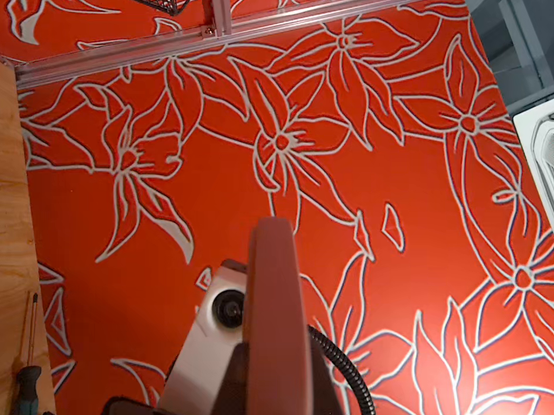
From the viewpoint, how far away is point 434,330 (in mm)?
782

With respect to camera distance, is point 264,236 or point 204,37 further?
point 204,37

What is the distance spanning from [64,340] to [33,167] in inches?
11.78

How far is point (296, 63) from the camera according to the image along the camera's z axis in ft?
2.585

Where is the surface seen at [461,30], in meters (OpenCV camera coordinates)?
(0.399, -0.361, 0.816)

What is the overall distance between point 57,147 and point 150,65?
233mm

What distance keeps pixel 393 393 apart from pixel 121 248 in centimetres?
54.9

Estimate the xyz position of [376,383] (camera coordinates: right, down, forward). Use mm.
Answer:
(176, 284, 771)

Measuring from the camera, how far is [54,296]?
735mm

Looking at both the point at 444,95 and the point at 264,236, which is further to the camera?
the point at 444,95

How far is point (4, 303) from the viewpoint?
1.829ft

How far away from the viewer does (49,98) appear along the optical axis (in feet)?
2.448

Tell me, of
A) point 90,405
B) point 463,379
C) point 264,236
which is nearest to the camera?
point 264,236

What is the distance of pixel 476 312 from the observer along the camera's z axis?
0.790 metres

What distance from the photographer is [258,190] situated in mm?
771

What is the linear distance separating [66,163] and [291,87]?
1.517ft

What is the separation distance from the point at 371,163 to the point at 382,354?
0.329 m

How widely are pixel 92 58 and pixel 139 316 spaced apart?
0.465m

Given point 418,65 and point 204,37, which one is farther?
point 418,65

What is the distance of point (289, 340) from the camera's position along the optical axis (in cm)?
7.3

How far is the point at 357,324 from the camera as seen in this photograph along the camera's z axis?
0.773 metres

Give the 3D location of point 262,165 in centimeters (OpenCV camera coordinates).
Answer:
(-2.9, -8.3, 77.4)

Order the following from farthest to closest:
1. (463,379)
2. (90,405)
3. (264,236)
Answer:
1. (463,379)
2. (90,405)
3. (264,236)
